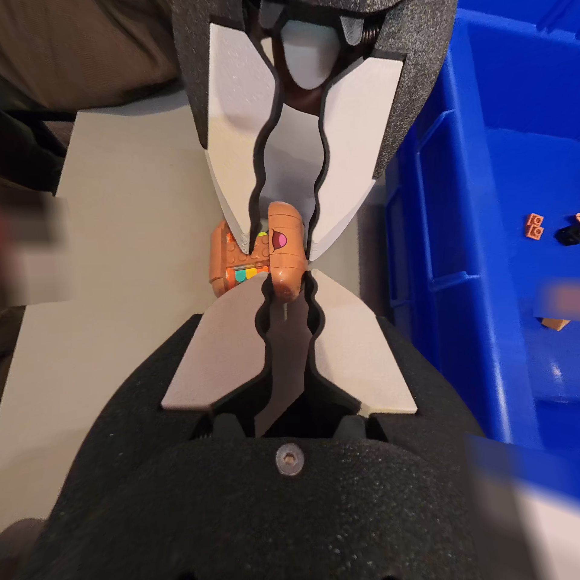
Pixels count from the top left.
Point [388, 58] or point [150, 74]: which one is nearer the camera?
Point [388, 58]

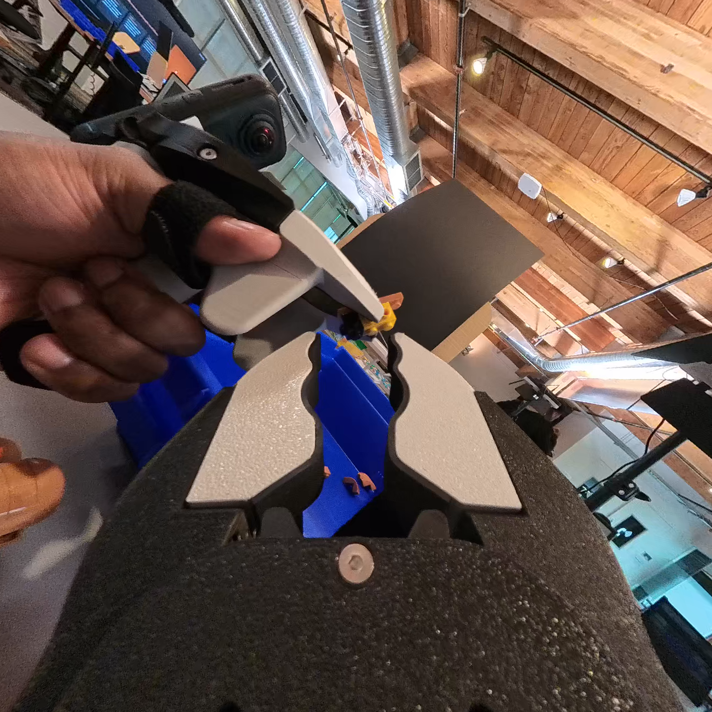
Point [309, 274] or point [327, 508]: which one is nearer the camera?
Point [309, 274]

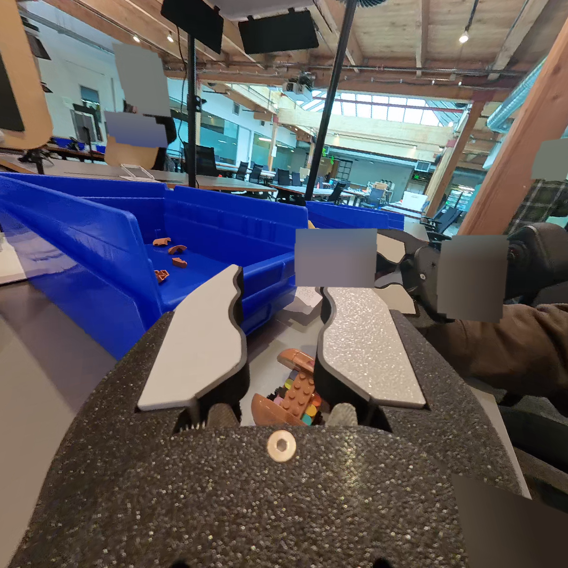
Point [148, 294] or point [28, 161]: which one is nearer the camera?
Point [148, 294]

